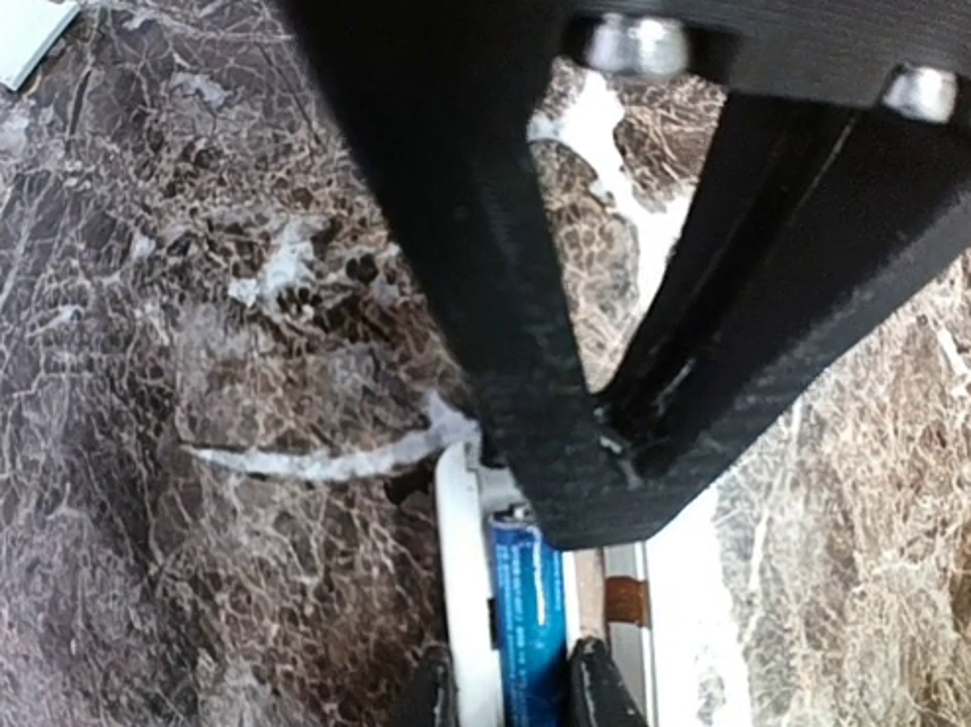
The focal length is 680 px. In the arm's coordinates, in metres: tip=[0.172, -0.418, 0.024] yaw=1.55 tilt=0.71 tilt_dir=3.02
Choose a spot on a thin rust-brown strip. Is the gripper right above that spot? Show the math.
Thin rust-brown strip: pixel (624, 594)
Where the gripper would land: (516, 670)
Offset right in the image ≈ 0.016 m
Offset up in the image ≈ 0.012 m
Image right, in the arm's axes = (cos(yaw), sin(yaw)) = (cos(1.55), sin(1.55)) = (0.021, 1.000)
Image up, in the arm's axes = (-sin(yaw), cos(yaw)) = (-1.000, 0.021)
Move = offset right × image right + offset up × image up = 0.016 × (0.021, 1.000) + 0.012 × (-1.000, 0.021) = (-0.012, 0.016) m
New position = tip + move = (0.172, -0.418) + (-0.012, 0.016) = (0.160, -0.402) m
Distance to move = √((-0.012)² + 0.016²) = 0.02000 m
Lined up (within 0.02 m)? 0.02000 ≥ 0.02, so no
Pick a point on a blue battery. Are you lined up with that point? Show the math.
Blue battery: pixel (527, 564)
Where the gripper would land: (516, 670)
Offset right in the image ≈ 0.001 m
Offset up in the image ≈ 0.018 m
Image right, in the arm's axes = (cos(yaw), sin(yaw)) = (cos(1.55), sin(1.55)) = (0.021, 1.000)
Image up, in the arm's axes = (-sin(yaw), cos(yaw)) = (-1.000, 0.021)
Move = offset right × image right + offset up × image up = 0.001 × (0.021, 1.000) + 0.018 × (-1.000, 0.021) = (-0.018, 0.001) m
New position = tip + move = (0.172, -0.418) + (-0.018, 0.001) = (0.154, -0.417) m
Distance to move = √((-0.018)² + 0.001²) = 0.018 m
Lined up (within 0.02 m)? 0.018 < 0.02, so yes
